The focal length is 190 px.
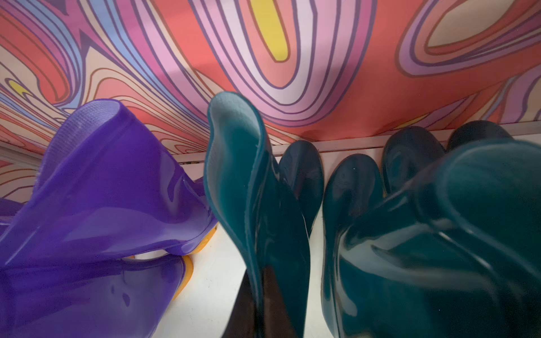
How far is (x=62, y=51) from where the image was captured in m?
0.262

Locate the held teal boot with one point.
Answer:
(254,205)

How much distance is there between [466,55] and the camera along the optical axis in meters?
0.229

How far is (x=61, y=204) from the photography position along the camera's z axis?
5.86 inches

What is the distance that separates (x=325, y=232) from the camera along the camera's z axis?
0.992 feet

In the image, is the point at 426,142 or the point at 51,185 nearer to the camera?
the point at 51,185

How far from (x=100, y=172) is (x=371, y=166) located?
349 mm

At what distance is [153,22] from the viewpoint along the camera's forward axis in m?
0.222

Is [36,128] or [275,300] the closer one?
[275,300]

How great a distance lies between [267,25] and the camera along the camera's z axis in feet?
0.713

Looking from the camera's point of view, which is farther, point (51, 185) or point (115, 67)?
point (115, 67)

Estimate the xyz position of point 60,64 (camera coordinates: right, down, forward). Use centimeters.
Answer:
(-29.7, -14.5, 28.0)

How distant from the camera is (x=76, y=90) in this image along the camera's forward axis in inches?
12.78

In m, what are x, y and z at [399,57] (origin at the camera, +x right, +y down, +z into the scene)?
(0.175, -0.131, 0.238)

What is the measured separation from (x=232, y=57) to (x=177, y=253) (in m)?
0.308

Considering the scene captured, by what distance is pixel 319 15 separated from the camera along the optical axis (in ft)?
0.675

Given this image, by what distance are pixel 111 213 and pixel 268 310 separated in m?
0.186

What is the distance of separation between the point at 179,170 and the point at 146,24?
16.8 centimetres
